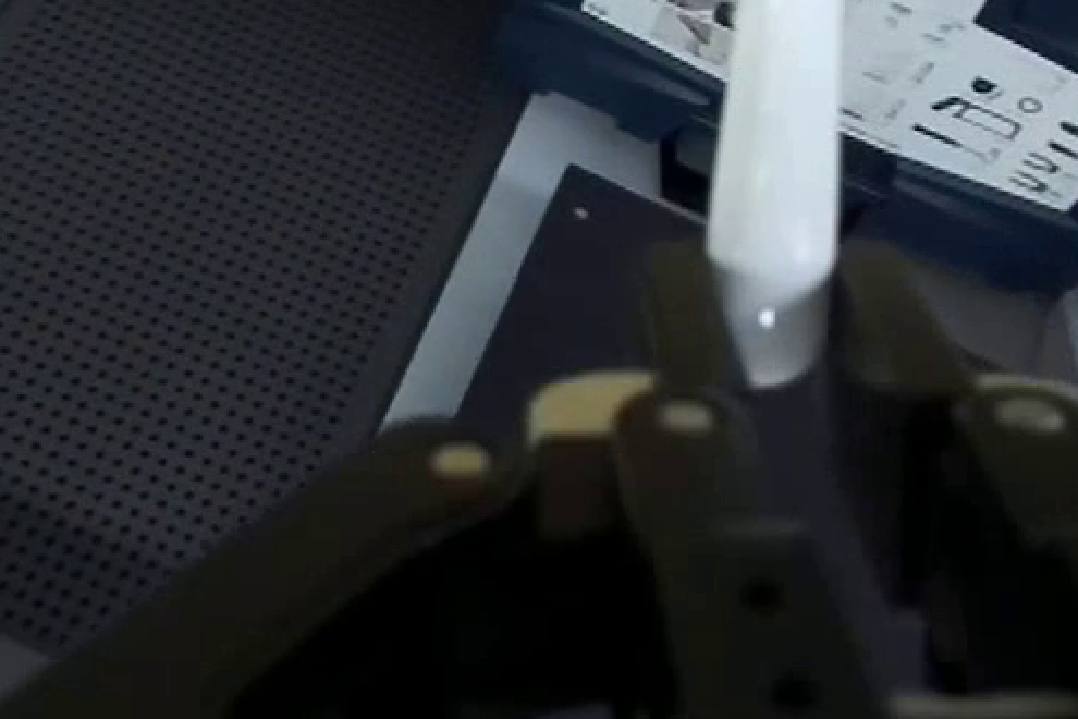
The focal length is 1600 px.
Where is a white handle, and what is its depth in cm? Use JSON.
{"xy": [774, 160], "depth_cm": 15.8}
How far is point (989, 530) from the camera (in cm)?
11.8
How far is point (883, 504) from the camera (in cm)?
14.3
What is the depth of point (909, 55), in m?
0.837
